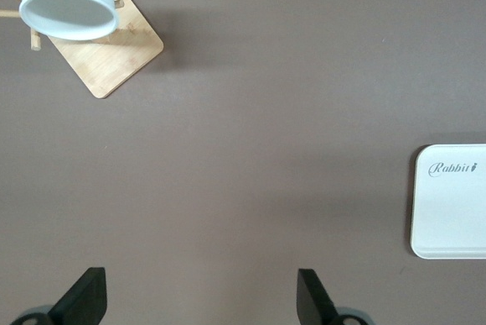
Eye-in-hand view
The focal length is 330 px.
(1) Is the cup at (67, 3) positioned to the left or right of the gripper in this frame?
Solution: left
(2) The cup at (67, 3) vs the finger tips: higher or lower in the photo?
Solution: higher
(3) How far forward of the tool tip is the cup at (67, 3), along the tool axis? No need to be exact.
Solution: about 7 in
